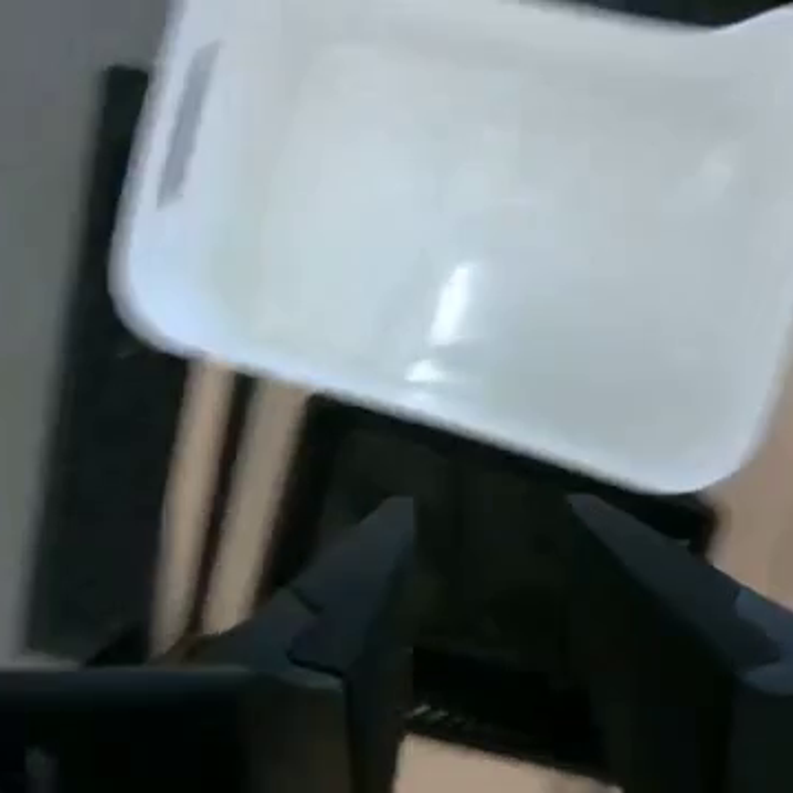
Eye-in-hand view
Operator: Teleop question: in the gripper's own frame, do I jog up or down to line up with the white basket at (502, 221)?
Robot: Up.
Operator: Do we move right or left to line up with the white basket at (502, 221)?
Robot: Right.
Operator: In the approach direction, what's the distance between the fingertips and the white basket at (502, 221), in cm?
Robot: 14.8cm.
